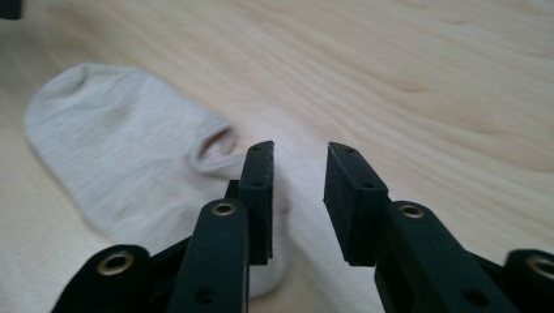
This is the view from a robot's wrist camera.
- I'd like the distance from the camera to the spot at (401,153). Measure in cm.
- It's roughly 15.8 centimeters from the lens.
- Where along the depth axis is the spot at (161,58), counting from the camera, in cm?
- About 20.1 centimeters.
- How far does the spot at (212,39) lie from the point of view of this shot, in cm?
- It's about 21.4 centimeters away.
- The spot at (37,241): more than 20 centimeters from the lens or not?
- No.
